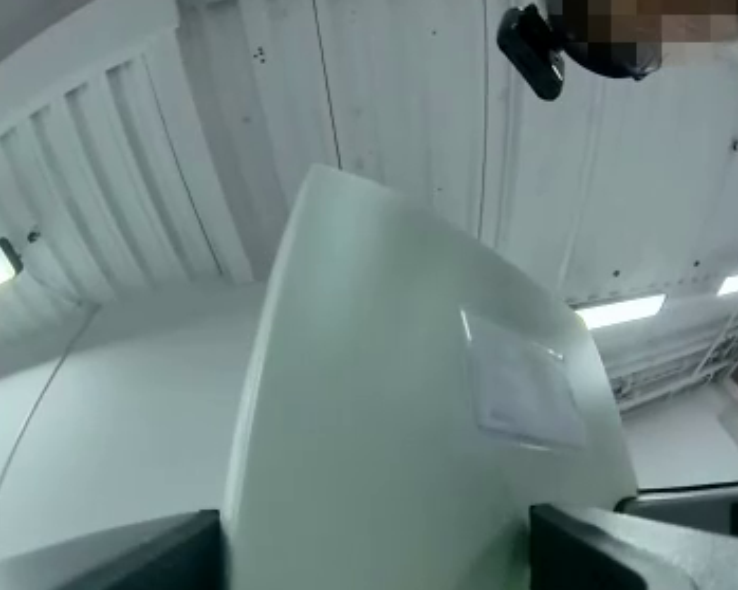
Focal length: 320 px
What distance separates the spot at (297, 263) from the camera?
12.4 cm

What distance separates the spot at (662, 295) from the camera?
181.2 cm

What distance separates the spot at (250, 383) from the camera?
9.7 cm

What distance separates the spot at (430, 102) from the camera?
143.5 cm

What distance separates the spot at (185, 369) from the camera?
108.6 cm

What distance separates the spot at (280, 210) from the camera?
158.7 cm

